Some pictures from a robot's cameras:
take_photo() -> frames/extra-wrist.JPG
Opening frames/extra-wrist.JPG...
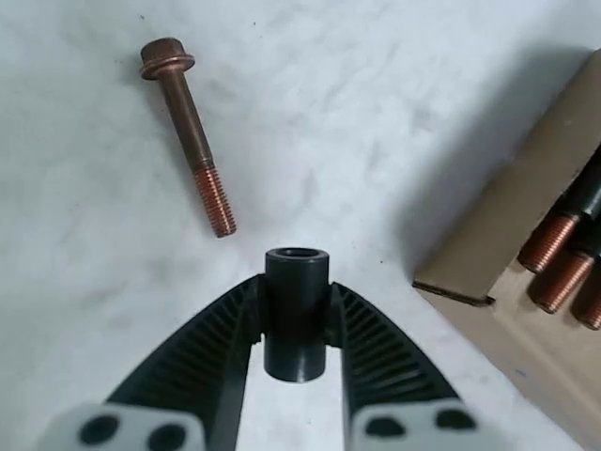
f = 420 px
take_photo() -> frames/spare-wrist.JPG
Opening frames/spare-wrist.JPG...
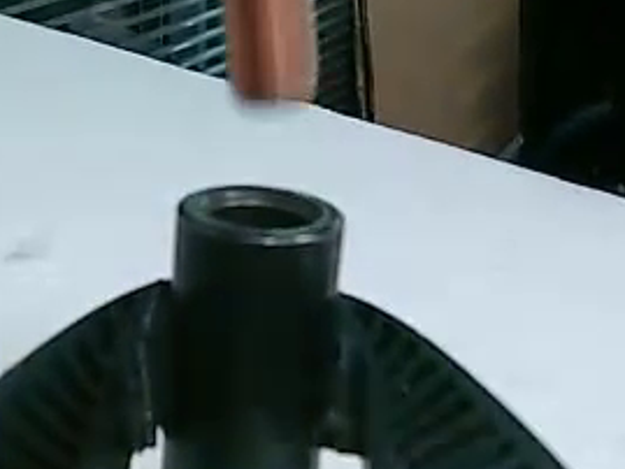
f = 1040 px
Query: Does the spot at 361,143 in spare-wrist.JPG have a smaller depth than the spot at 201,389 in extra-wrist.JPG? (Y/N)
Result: N
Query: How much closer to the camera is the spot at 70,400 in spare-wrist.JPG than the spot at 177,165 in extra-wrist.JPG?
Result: 5.5 cm
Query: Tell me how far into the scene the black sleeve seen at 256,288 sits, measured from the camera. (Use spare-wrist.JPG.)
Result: 11.8 cm
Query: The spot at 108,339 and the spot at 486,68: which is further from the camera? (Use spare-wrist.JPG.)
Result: The spot at 486,68
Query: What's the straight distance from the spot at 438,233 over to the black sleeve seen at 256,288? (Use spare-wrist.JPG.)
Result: 33.2 cm
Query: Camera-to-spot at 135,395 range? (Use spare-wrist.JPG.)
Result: 11.7 cm
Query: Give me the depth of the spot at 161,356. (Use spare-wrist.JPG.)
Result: 12.4 cm
